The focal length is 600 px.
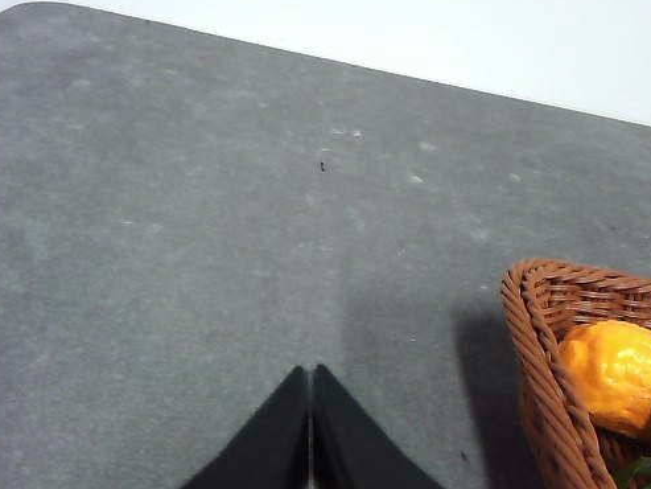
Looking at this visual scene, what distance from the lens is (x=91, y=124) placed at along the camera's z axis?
457 mm

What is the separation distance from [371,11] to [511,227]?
0.354 metres

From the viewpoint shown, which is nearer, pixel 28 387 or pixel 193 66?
pixel 28 387

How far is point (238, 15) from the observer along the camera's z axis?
696mm

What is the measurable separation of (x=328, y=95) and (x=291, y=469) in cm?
56.6

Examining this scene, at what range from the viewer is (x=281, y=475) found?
8.4cm

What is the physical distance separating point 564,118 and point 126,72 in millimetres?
498

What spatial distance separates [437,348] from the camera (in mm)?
329

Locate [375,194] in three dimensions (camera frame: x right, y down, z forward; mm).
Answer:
(39, -38, 461)

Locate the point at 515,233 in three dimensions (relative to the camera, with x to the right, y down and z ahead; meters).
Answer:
(0.144, -0.009, 0.456)

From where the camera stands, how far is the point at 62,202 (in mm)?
367

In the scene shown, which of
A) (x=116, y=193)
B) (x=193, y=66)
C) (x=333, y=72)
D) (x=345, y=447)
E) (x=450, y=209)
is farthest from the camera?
(x=333, y=72)

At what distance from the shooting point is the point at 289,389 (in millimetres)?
114

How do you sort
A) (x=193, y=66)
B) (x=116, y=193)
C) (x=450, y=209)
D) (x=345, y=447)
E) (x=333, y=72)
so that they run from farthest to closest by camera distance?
(x=333, y=72) → (x=193, y=66) → (x=450, y=209) → (x=116, y=193) → (x=345, y=447)

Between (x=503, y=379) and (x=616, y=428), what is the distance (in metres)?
0.063

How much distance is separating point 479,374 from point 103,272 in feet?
0.680

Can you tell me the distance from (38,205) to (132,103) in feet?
0.573

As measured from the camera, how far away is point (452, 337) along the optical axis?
33.8cm

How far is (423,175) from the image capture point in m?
0.507

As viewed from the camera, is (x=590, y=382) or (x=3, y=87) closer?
(x=590, y=382)

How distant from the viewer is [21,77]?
0.500 meters

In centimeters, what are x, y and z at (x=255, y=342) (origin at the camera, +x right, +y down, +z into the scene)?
(-3.5, 5.0, 30.2)

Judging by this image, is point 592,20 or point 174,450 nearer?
point 174,450
